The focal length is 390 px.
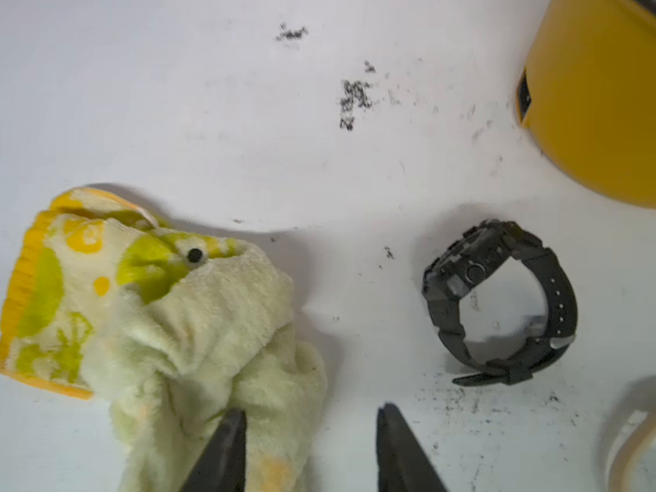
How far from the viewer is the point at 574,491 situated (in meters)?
0.207

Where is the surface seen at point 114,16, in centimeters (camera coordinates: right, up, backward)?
(-21.5, 21.6, -36.3)

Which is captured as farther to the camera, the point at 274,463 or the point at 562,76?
the point at 562,76

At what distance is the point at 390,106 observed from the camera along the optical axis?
0.298 metres

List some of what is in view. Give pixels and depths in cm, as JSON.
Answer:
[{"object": "yellow-green cloth", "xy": [168, 335], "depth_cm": 17.9}]

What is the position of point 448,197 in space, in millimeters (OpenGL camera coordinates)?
(82, 32, -268)

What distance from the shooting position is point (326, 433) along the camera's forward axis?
22.4cm

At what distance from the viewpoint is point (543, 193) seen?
0.264 metres

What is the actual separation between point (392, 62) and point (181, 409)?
0.276 meters

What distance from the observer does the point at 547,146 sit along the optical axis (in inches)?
10.35

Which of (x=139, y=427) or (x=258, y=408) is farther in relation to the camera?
(x=258, y=408)

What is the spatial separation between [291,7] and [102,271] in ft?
0.887

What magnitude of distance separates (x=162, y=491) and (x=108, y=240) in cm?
14.2

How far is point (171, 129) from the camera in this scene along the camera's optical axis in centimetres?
30.5

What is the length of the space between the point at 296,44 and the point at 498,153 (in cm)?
19.0

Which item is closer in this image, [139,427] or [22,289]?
[139,427]

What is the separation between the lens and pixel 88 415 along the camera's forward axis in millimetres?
234

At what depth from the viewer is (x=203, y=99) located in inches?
12.37
